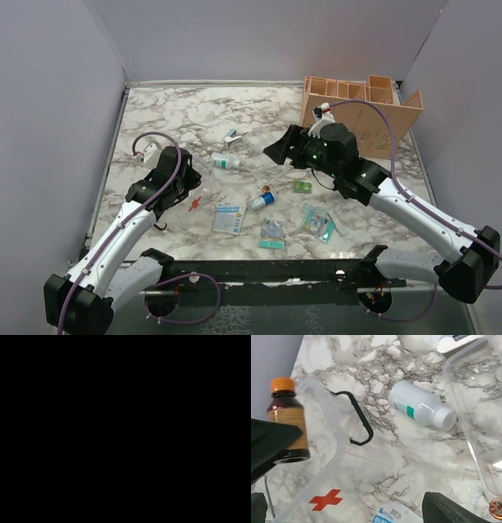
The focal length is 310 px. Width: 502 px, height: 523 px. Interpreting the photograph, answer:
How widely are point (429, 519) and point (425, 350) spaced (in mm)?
398

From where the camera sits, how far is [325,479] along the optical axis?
0.406m

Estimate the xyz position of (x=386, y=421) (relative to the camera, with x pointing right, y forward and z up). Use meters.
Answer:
(0.015, 0.504, 0.012)

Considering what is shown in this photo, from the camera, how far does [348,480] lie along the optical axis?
448mm

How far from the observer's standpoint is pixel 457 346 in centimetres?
42.6

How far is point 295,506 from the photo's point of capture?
42.3 cm

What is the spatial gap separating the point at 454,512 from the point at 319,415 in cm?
53.2

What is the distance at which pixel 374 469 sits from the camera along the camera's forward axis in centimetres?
46.1

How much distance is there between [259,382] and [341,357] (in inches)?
8.92

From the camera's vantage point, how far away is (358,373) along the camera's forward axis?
58.0 centimetres

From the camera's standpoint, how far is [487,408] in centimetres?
40.3

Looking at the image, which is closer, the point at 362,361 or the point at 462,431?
the point at 462,431

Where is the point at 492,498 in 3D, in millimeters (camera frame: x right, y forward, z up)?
(138, 365, -83)

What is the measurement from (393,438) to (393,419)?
31 millimetres

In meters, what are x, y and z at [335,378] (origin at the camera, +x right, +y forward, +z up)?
(-0.084, 0.621, 0.100)

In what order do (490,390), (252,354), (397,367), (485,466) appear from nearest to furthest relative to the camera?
(485,466)
(490,390)
(397,367)
(252,354)

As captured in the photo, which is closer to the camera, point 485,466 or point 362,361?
point 485,466

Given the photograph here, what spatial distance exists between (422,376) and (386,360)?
0.291 feet

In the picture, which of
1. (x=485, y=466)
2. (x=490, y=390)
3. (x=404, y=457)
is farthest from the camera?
(x=404, y=457)

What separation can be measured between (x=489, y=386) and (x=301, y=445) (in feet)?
0.827

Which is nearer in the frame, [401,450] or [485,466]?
[485,466]

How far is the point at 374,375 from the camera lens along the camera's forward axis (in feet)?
1.806

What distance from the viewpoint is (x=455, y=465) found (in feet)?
1.334
